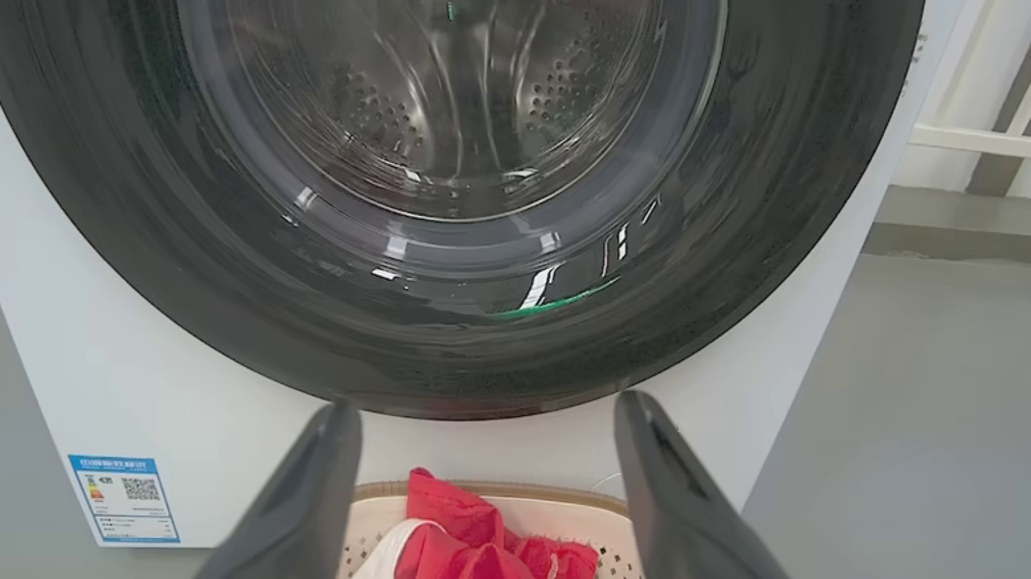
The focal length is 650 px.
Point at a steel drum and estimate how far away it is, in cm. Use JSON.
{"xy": [453, 102], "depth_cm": 38.6}
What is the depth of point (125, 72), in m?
0.33
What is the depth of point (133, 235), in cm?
35.8
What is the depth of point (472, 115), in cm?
39.0
